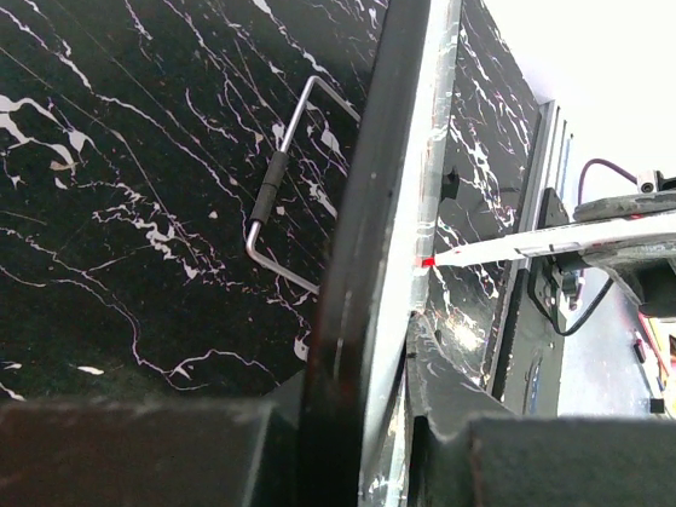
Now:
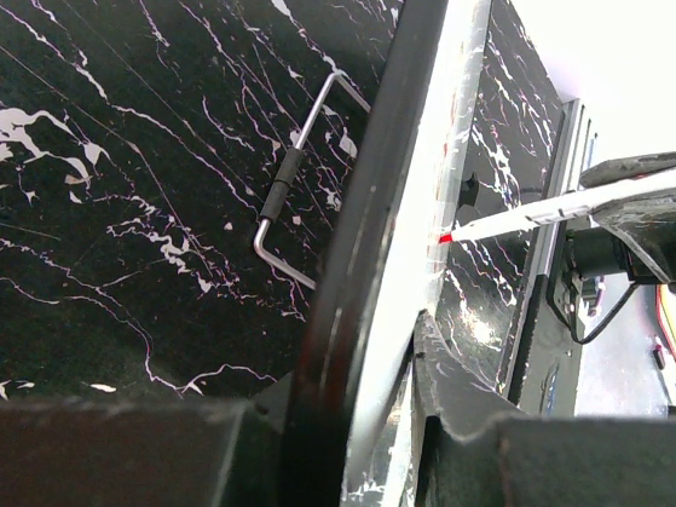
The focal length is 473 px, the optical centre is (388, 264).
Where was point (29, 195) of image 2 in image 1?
[14, 179]
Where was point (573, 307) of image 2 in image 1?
[554, 301]
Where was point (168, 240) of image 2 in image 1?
[154, 226]
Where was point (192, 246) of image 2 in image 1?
[178, 233]
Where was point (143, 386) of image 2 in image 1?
[130, 369]
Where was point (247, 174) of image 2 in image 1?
[231, 165]
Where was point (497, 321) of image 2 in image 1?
[480, 313]
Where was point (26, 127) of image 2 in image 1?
[10, 114]
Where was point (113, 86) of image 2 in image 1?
[96, 76]
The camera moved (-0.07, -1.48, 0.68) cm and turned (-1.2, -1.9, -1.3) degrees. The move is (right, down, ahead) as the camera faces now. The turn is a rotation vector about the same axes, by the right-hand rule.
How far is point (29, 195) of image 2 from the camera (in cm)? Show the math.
In image 1: (14, 179)
Lens distortion: small
With the camera's turn undone = (14, 179) rotated by (1.2, 1.9, 1.3) degrees = (39, 163)
Parallax in y = 163 − 195 = -32 px
Pixels from centre = 163 − 264 = -101 px
Depth = (focal length × move down − pixels from centre × move ahead) ÷ parallax = (473 × (-1.48) − (-101) × 0.68) ÷ (-32) = (-700.04 − (-68.68)) ÷ (-32) = -631.36 ÷ (-32) = 19.7 cm
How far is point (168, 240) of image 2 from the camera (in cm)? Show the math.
In image 1: (154, 226)
Lens distortion: small
With the camera's turn undone = (154, 226) rotated by (1.2, 1.9, 1.3) degrees = (174, 212)
Parallax in y = 212 − 240 = -28 px
Pixels from centre = 212 − 264 = -52 px
Depth = (focal length × move down − pixels from centre × move ahead) ÷ parallax = (473 × (-1.48) − (-52) × 0.68) ÷ (-28) = (-700.04 − (-35.36)) ÷ (-28) = -664.68 ÷ (-28) = 23.7 cm
